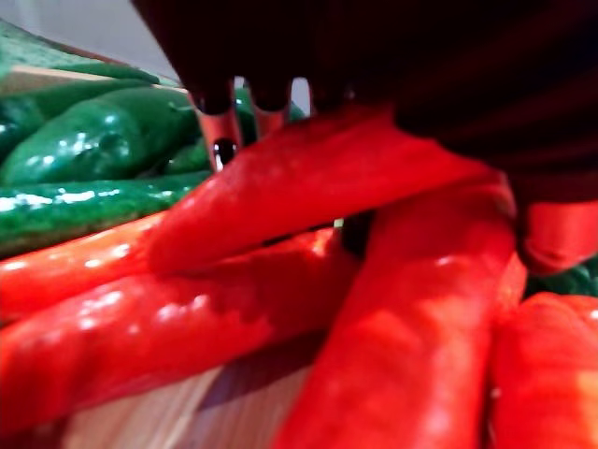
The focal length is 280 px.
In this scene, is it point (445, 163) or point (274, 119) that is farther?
point (274, 119)

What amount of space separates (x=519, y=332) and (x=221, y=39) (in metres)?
0.106

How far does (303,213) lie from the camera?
0.274 feet

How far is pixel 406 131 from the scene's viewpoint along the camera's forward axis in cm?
7.2

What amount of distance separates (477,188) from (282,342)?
0.081m

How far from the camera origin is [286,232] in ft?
0.287

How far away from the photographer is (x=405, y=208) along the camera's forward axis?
0.091m

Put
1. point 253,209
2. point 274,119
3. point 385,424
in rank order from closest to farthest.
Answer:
point 385,424, point 253,209, point 274,119

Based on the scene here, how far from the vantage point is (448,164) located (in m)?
0.074

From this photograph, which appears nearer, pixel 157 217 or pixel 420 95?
pixel 420 95

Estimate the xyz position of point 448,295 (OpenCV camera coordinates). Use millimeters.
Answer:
(37, 17, 75)

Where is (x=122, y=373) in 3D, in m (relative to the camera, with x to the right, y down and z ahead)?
(-0.051, 0.039, 0.078)

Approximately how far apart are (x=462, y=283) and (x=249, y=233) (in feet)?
0.203

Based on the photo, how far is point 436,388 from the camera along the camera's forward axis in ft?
0.209

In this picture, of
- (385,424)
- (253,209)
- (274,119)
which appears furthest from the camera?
(274,119)

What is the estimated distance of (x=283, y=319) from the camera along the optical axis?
0.095 meters

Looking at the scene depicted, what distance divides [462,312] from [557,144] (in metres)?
0.043

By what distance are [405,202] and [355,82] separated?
41 mm

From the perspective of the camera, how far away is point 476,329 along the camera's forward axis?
0.072 m

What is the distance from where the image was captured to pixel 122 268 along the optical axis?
0.089 metres

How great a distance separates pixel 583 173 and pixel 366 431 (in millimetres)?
75

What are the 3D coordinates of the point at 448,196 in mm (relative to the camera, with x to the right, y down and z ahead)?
(44, -11, 88)

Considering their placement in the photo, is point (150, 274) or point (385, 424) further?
point (150, 274)
